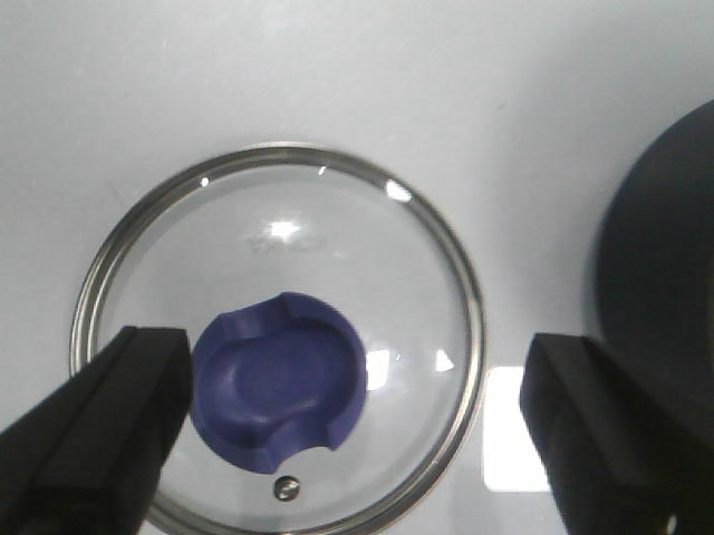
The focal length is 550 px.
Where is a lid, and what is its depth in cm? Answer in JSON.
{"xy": [279, 244], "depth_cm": 23.7}
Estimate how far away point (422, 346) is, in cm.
24.2
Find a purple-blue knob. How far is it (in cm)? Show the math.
Pixel: (279, 385)
Opposite edges: (250, 306), (300, 450)
Size in the image = sqrt((300 - 250)^2 + (450 - 306)^2) = 152 px
Physical size ≈ 5.2 cm
Distance = focal length * physical size / size in the image = 550 * 5.2 / 152 = 18.8 cm
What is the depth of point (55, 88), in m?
0.229
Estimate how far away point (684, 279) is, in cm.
17.7
